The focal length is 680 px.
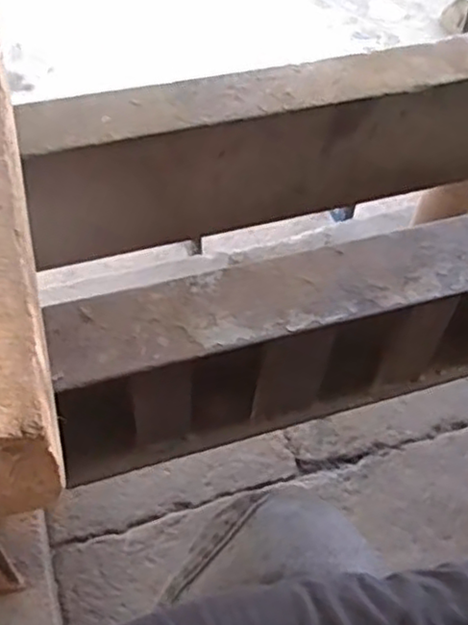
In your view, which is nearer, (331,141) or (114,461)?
(114,461)

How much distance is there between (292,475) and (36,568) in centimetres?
36.5

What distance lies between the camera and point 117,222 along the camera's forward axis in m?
0.60

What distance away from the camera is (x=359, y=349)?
0.49m

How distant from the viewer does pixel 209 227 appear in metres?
0.64

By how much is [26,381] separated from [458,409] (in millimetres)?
872

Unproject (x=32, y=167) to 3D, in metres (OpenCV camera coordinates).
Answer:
(-0.151, -0.108, 0.513)

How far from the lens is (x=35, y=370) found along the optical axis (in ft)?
0.98

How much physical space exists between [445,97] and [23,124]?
0.36 metres

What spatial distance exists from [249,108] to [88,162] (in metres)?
0.14

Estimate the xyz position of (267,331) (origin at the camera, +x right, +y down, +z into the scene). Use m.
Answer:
(0.020, 0.012, 0.415)

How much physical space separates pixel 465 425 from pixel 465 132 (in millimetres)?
519

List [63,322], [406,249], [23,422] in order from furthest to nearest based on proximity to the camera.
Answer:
[406,249] > [63,322] > [23,422]

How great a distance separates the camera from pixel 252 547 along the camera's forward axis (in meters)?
0.38

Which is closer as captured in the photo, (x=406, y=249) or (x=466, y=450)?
(x=406, y=249)

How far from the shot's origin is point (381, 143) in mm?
636

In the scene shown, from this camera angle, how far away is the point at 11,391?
0.29 m

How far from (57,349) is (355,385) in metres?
0.24

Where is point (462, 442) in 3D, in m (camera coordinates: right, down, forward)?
(0.340, 0.194, 1.003)

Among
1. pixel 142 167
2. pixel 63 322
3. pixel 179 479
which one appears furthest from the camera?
pixel 179 479

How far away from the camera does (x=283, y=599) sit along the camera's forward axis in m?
0.32

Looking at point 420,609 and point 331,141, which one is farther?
point 331,141

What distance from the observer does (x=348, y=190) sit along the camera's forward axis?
0.67 m
